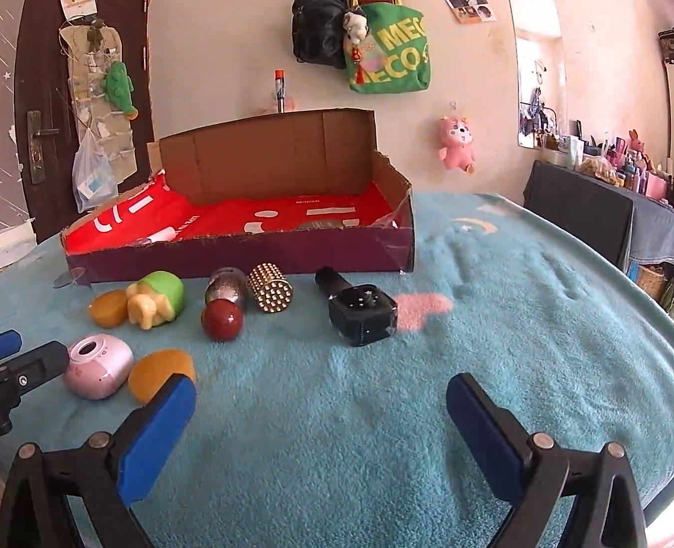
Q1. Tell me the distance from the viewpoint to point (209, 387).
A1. 14.2 centimetres

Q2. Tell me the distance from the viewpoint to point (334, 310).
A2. 17.8 centimetres

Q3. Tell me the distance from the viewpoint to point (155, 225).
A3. 37.3 centimetres

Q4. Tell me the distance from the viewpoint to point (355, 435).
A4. 11.6 centimetres

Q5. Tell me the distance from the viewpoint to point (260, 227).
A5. 35.0 centimetres

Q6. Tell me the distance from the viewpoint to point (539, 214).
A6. 113.1 centimetres

